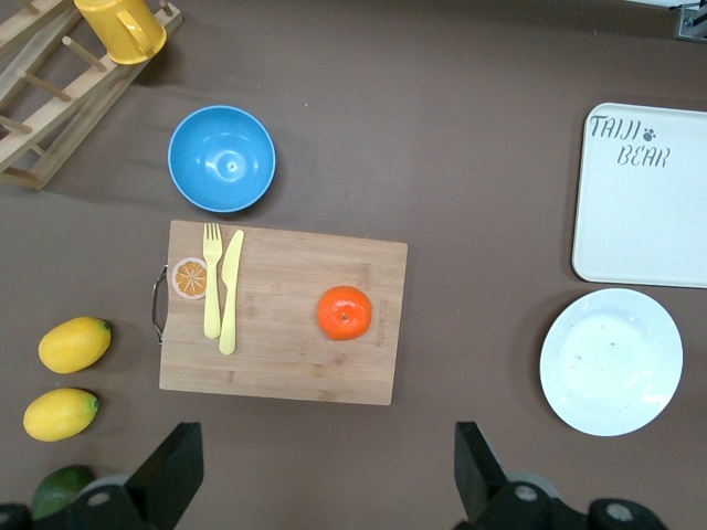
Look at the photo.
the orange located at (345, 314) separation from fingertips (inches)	15.1
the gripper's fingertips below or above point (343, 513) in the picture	above
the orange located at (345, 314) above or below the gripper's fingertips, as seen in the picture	above
